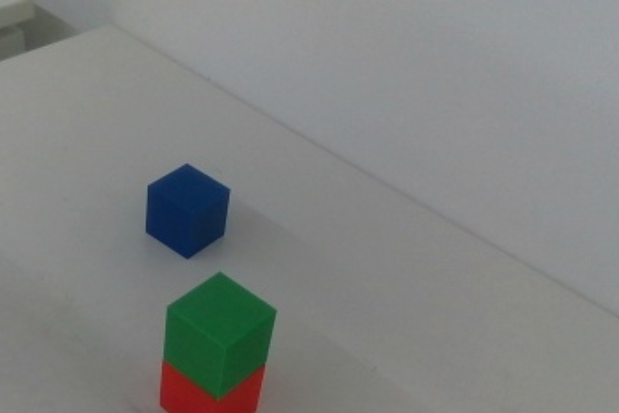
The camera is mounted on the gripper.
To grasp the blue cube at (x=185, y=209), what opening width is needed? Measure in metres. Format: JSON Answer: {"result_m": 0.077}
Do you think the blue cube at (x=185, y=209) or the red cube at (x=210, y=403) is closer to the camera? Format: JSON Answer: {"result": "red cube"}
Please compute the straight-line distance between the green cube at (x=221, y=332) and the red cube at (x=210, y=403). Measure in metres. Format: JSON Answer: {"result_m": 0.060}
